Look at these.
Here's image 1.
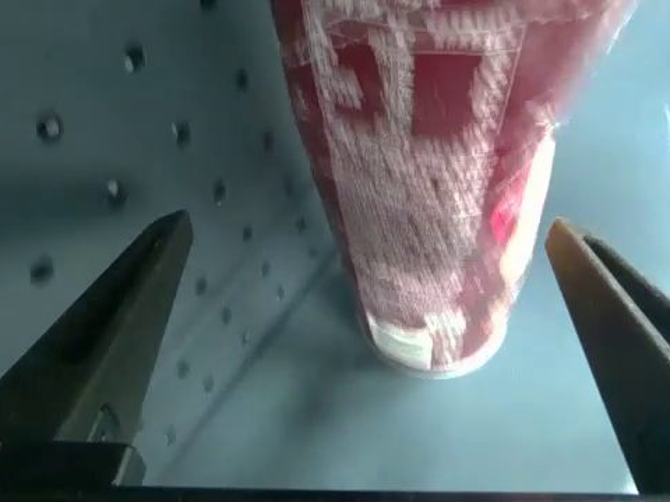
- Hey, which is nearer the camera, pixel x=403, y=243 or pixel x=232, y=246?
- Pixel x=403, y=243
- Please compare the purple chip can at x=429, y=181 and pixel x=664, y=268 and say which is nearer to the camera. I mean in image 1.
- The purple chip can at x=429, y=181
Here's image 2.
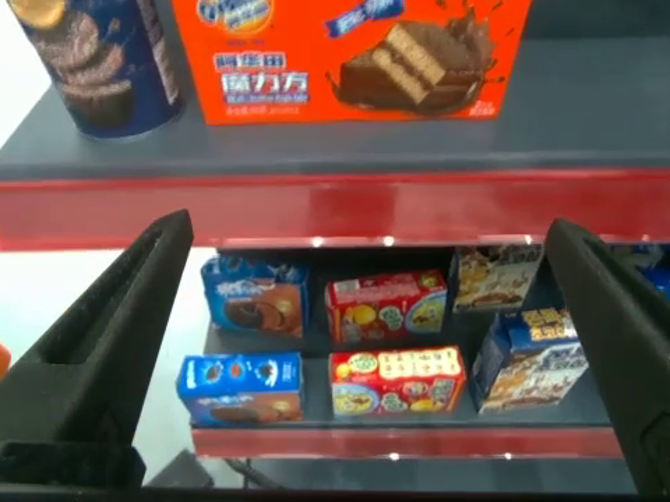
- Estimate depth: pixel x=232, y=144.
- 254 millimetres
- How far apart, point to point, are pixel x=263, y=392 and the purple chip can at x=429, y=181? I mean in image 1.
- 140 millimetres
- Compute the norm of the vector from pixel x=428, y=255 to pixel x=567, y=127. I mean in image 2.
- 391 millimetres
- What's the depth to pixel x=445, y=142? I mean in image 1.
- 86 millimetres
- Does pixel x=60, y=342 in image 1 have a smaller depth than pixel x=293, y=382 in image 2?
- Yep
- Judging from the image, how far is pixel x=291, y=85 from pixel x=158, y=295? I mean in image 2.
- 174 millimetres
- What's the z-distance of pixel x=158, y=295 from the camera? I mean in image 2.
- 105 millimetres
